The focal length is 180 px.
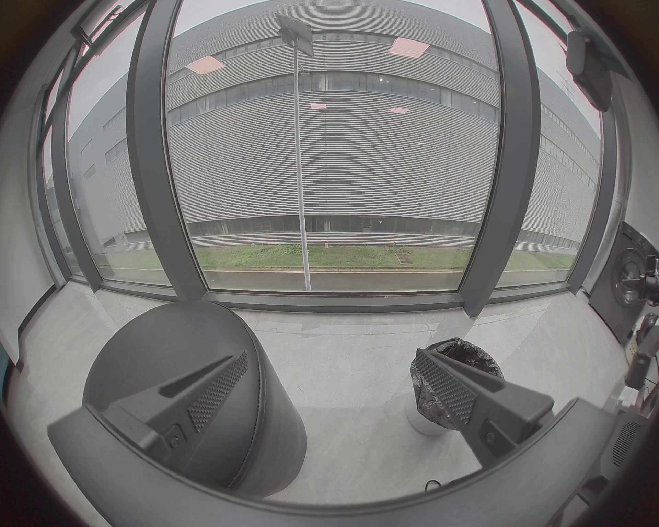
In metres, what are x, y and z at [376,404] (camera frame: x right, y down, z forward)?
(0.147, 0.449, 0.470)

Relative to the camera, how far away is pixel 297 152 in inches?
21.96

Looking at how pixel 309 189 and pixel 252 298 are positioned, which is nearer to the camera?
pixel 309 189

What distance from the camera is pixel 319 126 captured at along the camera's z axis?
0.511 metres

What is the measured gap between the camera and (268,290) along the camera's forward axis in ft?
2.866

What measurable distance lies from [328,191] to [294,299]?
519mm

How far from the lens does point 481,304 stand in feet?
2.245

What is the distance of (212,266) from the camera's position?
80.9 cm

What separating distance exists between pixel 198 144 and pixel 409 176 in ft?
2.755

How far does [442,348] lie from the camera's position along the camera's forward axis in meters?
0.398

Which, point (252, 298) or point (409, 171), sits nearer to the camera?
point (409, 171)

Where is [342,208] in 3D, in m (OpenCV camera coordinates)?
(0.048, -0.214, 0.660)

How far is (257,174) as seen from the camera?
59.7cm

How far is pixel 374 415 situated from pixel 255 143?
3.286 feet

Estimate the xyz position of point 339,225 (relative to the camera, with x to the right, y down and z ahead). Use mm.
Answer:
(39, -156, 696)

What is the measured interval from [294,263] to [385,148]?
1.940 feet

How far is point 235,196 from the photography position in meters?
0.638

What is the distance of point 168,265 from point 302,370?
2.401 ft

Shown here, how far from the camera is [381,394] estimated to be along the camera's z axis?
49.9 centimetres

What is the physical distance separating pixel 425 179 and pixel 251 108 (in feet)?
2.274
